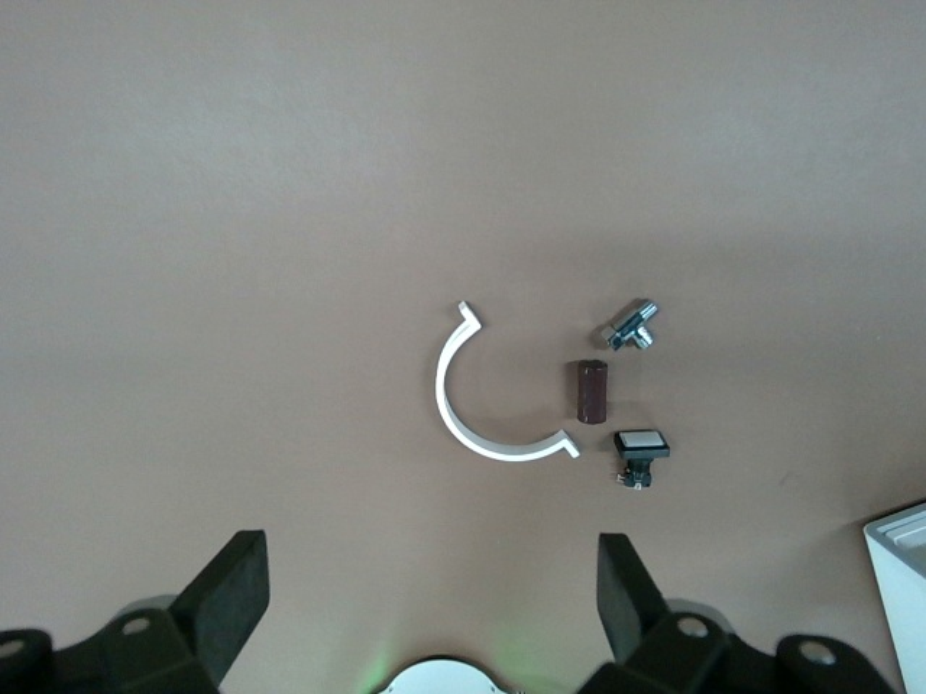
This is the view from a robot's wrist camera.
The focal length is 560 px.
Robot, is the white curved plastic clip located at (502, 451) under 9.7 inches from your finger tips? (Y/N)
N
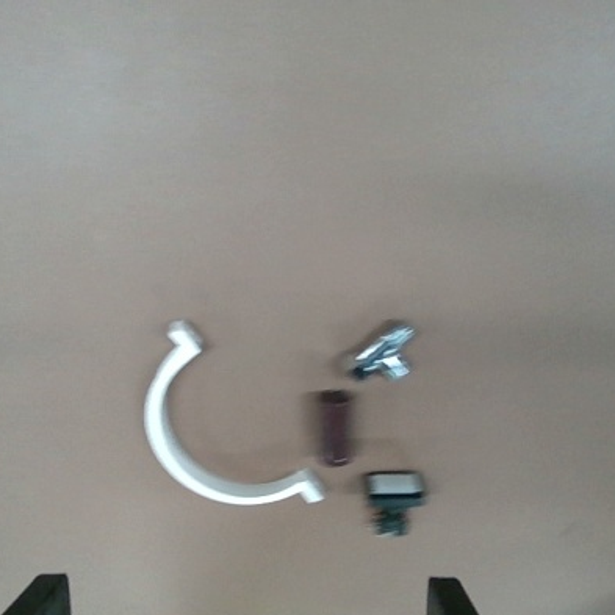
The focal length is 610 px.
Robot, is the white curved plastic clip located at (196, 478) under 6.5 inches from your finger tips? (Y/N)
N
